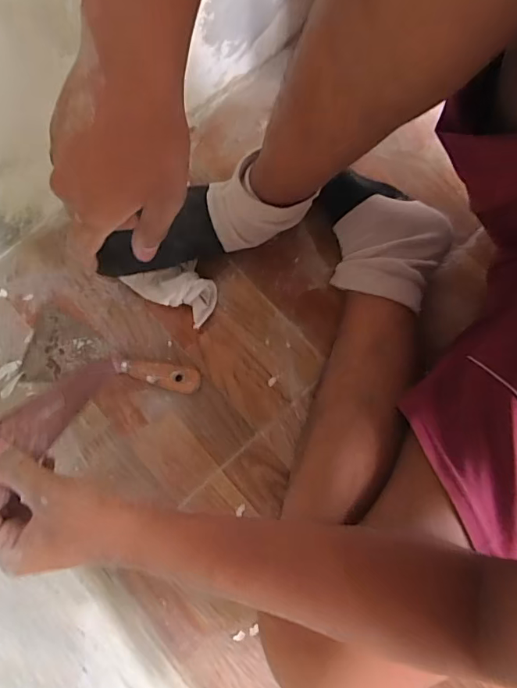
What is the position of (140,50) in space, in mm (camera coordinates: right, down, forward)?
(-56, -141, 222)

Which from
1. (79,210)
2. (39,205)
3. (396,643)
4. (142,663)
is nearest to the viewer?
(79,210)

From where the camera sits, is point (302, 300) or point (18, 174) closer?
point (18, 174)

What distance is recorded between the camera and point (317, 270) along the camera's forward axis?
0.567 m

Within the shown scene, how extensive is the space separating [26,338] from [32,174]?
182 mm

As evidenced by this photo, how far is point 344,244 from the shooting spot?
20.57 inches

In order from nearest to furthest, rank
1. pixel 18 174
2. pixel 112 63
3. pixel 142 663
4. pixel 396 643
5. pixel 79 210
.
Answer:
pixel 112 63 < pixel 79 210 < pixel 396 643 < pixel 142 663 < pixel 18 174

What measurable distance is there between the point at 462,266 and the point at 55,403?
47.9cm

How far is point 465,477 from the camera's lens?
0.383m

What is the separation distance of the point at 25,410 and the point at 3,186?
27.6cm

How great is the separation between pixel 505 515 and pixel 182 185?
0.355 metres

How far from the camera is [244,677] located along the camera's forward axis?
46.7 centimetres

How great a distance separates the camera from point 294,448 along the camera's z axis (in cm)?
52.7

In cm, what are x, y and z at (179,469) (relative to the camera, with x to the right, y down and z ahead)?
(-8.8, 14.0, 51.3)

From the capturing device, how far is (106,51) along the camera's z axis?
221 millimetres

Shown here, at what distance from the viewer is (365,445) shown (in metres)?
0.422

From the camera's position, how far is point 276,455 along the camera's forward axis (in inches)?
20.60

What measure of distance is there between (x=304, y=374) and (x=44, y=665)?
1.162 feet

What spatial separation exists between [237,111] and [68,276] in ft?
1.001

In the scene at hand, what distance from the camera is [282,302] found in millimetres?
560

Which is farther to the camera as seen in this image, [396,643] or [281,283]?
[281,283]

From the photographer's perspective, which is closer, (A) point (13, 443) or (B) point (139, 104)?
(B) point (139, 104)

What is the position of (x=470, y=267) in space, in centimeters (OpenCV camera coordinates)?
(25.8, -9.3, 56.3)
